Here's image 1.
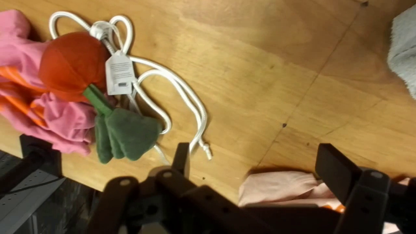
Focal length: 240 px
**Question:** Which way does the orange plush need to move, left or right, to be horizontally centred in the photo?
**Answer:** Right.

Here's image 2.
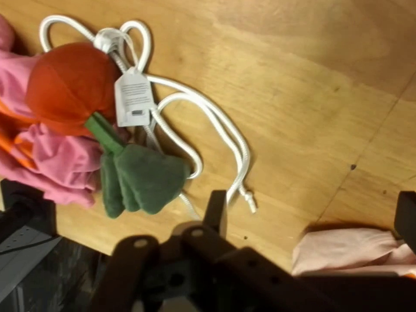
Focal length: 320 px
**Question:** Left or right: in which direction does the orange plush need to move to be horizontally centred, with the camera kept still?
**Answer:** Right.

